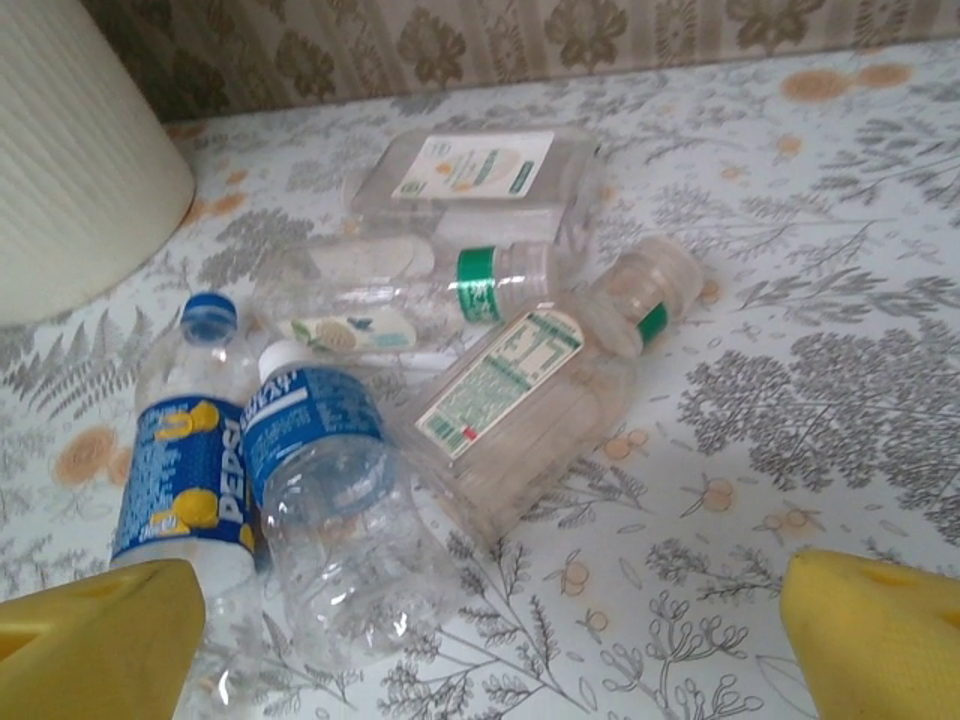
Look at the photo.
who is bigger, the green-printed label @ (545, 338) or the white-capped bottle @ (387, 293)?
The white-capped bottle
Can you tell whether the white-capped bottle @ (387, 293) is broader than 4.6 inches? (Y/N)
N
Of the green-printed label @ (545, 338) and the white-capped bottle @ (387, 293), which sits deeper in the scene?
The white-capped bottle
